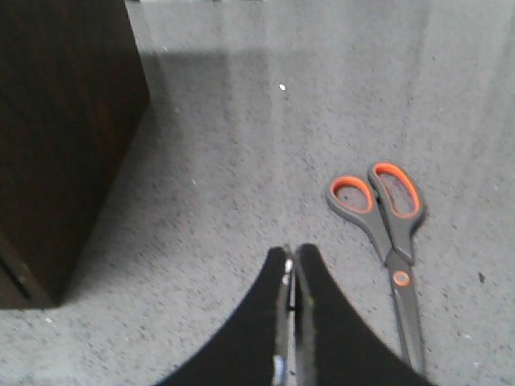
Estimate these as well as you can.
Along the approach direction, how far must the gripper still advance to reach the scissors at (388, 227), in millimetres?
213
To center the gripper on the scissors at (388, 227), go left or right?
right
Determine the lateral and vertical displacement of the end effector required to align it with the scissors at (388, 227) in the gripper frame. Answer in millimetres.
75 right, 107 down
